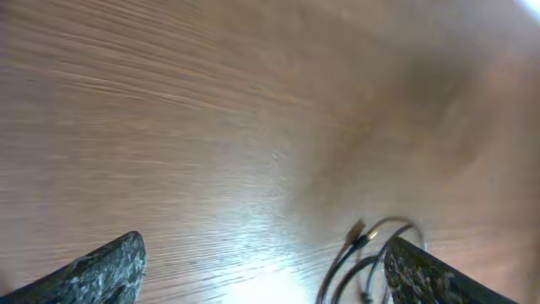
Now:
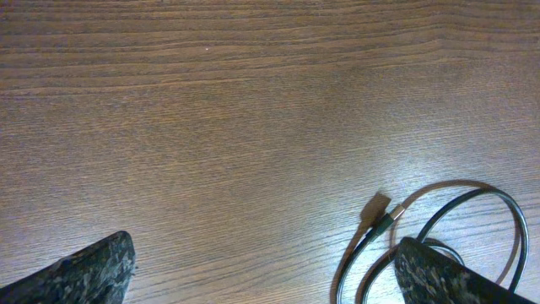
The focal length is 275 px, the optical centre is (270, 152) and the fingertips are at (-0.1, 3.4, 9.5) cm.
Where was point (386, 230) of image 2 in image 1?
[359, 248]
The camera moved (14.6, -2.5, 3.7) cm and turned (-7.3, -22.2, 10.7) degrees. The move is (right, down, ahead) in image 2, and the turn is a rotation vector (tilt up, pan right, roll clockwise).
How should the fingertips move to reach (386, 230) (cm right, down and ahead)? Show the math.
Match in image 1: (359, 248)
Lens distortion: small
Corrected for the turn = (359, 248) rotated by (7.3, 22.2, -10.7) degrees = (513, 196)
Shift in x = 513 - 386 = 127 px
Pixels from centre = 513 - 270 = 243 px
Depth = (focal length * move right - pixels from centre * move ahead) / shift = (275 * 14.6 - 243 * 3.7) / 127 = (4015 - 899.1) / 127 = 3115.9 / 127 = 24.5 cm
Right of the camera ≈ 10.5 cm
Down from the camera ≈ 7.1 cm
Offset = (right, down, depth) - fingertips = (10.5, 7.1, 24.5) - (-0.1, 3.4, 9.5) = (10.6, 3.7, 15.0) cm
Is that point where the fingertips would close? no
